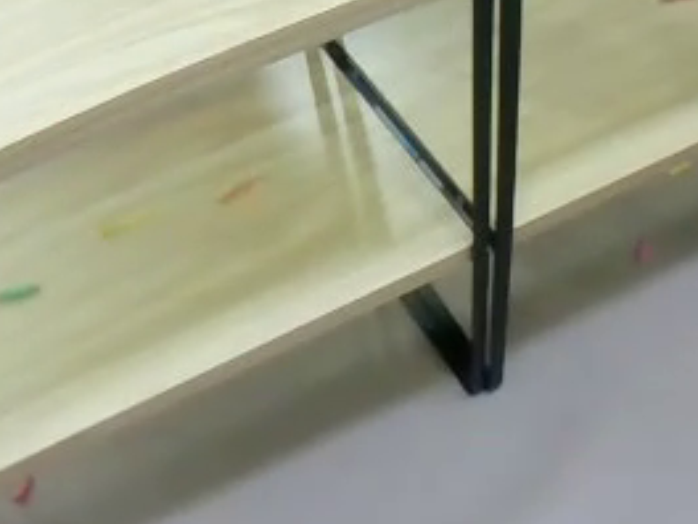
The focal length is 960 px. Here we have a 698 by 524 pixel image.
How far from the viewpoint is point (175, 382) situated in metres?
0.470

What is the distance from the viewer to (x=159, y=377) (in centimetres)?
47.4

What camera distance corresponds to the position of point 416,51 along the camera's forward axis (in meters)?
0.606

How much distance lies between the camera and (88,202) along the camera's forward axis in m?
0.552

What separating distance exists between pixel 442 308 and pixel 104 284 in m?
0.255

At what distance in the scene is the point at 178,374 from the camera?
0.472 meters

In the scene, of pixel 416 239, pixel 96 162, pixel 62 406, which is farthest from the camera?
pixel 96 162

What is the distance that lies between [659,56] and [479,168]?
0.662 ft

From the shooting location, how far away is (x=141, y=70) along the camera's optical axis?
0.341 meters

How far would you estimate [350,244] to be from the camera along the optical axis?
0.513 meters

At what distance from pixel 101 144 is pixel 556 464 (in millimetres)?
351

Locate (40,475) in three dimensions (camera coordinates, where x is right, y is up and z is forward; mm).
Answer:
(-210, -143, 620)

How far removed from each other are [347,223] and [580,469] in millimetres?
223

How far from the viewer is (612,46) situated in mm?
591

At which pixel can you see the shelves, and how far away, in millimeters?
(244, 6), 356 millimeters

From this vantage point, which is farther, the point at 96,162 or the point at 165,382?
the point at 96,162

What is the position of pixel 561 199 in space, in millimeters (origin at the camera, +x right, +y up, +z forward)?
(116, 35, 514)

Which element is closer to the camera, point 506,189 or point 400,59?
point 506,189
